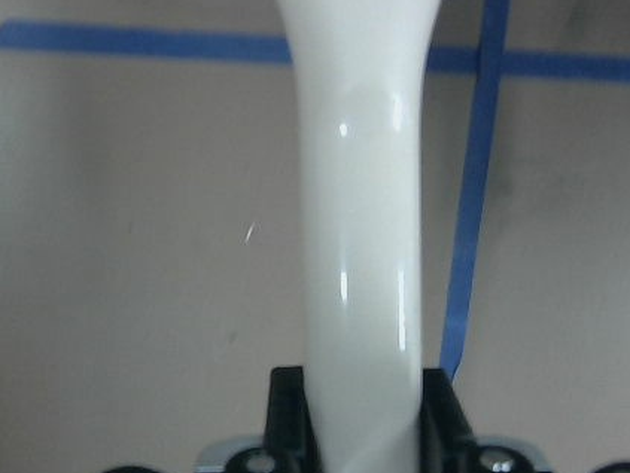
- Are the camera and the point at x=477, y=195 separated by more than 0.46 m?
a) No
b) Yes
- a) No
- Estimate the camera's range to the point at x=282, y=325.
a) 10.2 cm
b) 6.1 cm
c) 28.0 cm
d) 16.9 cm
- c) 28.0 cm
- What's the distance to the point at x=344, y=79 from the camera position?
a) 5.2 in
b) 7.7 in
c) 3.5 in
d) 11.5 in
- a) 5.2 in
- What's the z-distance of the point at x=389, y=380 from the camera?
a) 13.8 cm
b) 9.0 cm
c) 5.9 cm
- a) 13.8 cm
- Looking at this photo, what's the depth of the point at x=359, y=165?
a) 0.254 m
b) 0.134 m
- b) 0.134 m
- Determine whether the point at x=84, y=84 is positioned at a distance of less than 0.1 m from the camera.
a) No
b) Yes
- a) No
